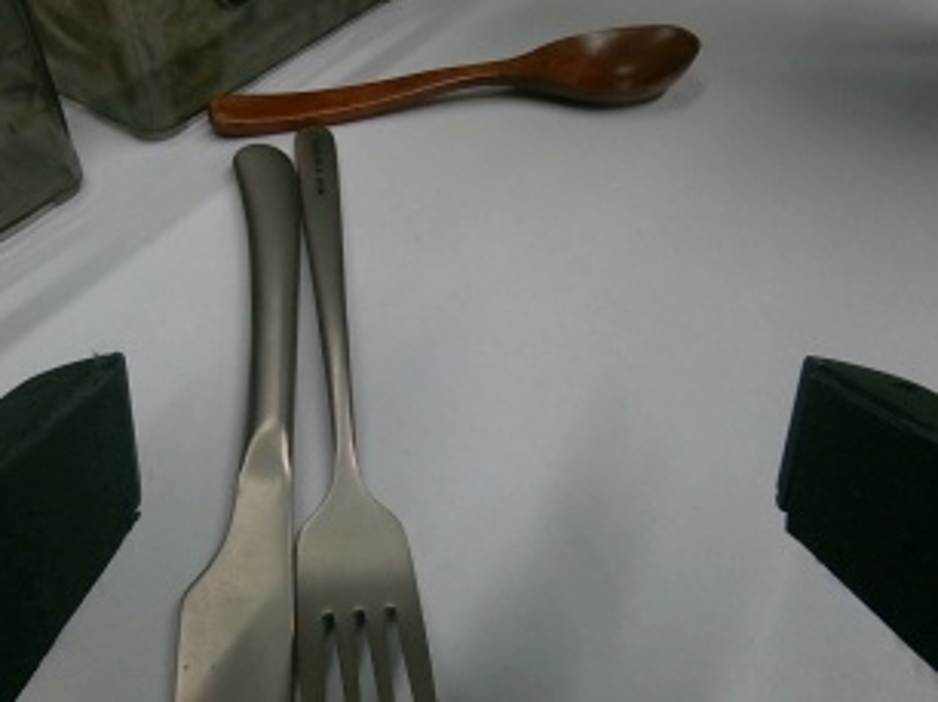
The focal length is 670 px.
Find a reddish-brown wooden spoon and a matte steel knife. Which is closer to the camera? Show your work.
Reddish-brown wooden spoon: pixel (470, 75), depth ≈ 23.7 cm
Matte steel knife: pixel (262, 473), depth ≈ 14.4 cm
Compare the depths: 14.4 < 23.7
Closer: matte steel knife
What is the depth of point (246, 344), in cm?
16.8
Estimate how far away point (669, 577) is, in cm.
13.8
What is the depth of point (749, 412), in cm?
16.7
